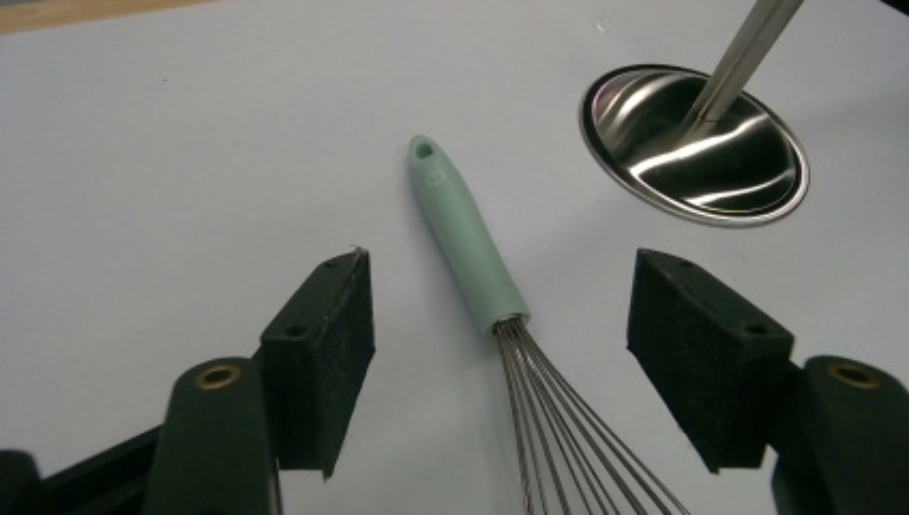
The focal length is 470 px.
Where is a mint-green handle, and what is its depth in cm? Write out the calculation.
Position in the image: (462, 237)
Opposite edges: (437, 243), (483, 221)
Span in the image = √((483 - 437)² + (243 - 221)²) = 51 px
Physical span ≈ 2.5 cm
Depth = focal length · physical span / span in the image = 470 · 2.5 / 51 = 23.0 cm
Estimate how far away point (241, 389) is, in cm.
6.3
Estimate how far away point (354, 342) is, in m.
0.087
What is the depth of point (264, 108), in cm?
28.3
